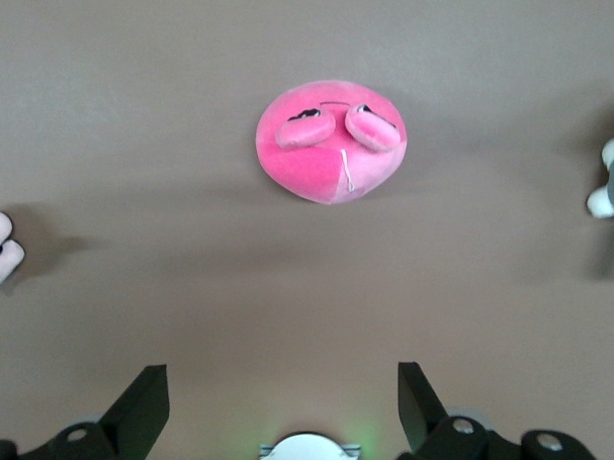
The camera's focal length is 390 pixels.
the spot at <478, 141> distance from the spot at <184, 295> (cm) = 51.3
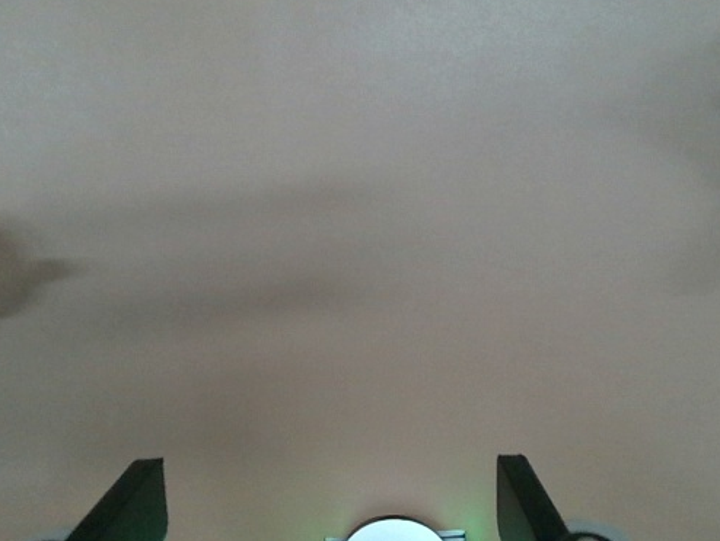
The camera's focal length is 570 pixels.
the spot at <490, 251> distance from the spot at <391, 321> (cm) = 13.8
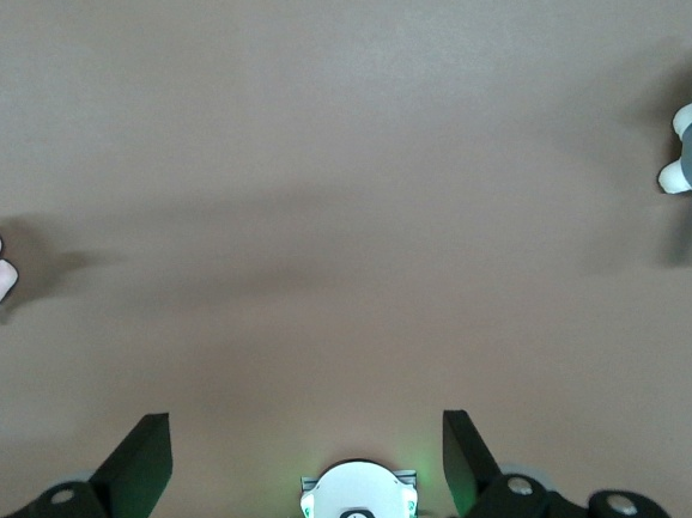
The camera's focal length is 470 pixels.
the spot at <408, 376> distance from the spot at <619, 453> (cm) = 36.5
